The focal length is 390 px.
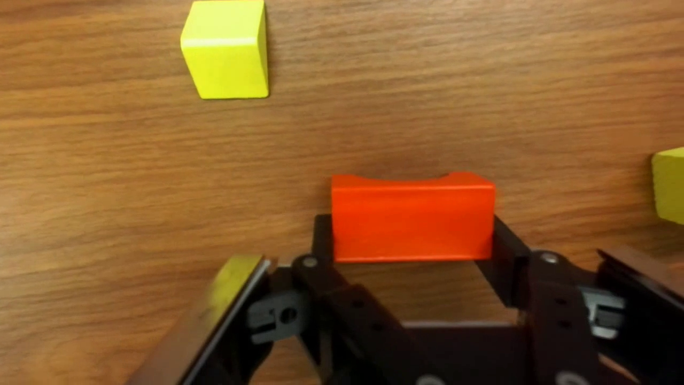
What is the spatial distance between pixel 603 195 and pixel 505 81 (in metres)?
0.072

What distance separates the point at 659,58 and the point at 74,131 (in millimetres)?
262

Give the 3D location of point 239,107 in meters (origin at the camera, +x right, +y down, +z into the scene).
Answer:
(-0.046, -0.038, 0.176)

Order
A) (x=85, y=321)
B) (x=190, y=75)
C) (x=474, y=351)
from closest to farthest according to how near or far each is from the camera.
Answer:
(x=474, y=351), (x=190, y=75), (x=85, y=321)

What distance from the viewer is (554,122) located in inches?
6.96

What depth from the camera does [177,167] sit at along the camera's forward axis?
181mm

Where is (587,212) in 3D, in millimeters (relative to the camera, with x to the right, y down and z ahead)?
(115, 9, 185)

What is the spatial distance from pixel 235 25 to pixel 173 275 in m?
0.119

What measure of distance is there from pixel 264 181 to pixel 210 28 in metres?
0.067

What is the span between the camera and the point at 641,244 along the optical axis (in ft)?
0.613

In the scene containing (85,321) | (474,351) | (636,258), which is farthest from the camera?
(85,321)

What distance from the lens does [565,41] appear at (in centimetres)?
17.0

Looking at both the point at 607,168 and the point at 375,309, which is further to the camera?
the point at 607,168

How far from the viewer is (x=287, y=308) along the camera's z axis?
4.54 inches

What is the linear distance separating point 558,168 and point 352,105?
0.099 meters

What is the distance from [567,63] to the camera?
0.565 feet

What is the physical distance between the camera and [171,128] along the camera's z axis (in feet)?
0.582

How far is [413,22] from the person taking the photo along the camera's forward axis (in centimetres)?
16.9

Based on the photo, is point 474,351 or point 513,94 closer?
point 474,351

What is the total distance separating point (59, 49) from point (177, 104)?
0.054 metres

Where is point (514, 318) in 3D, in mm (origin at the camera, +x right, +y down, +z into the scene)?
(85, 62, 194)

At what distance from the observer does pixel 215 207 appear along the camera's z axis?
18.5 centimetres

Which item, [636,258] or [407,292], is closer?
[636,258]
